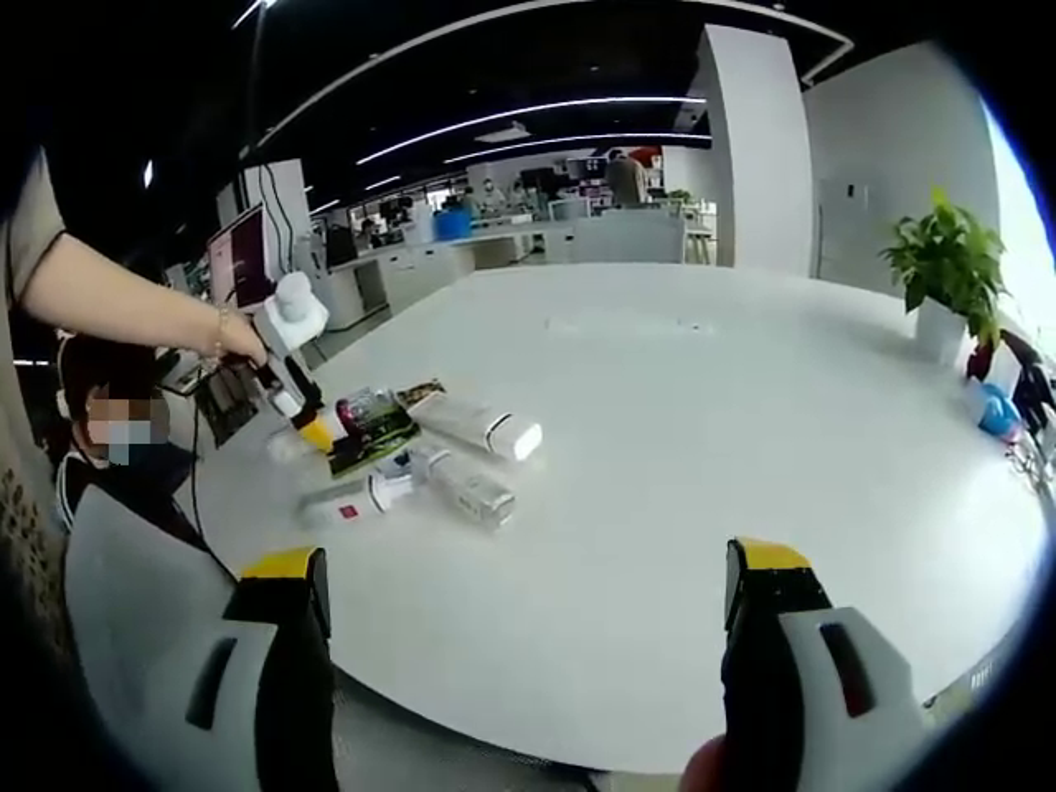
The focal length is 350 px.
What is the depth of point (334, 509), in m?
0.266
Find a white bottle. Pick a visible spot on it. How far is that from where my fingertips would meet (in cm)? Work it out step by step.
Where the fingertips would meet: pixel (554, 536), depth ~ 12.8 cm
White bottle: pixel (485, 502), depth ~ 25.2 cm
Forward = object depth - fingertip depth = 25.2 - 12.8 = 12.4 cm
Right of the fingertips ~ -4.1 cm
Down from the fingertips ~ 2.6 cm
Distance = sqrt(forward**2 + right**2 + down**2) = sqrt(12.4**2 + (-4.1)**2 + 2.6**2) = 13.3 cm
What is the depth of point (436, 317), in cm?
76.8
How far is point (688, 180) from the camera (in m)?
4.407
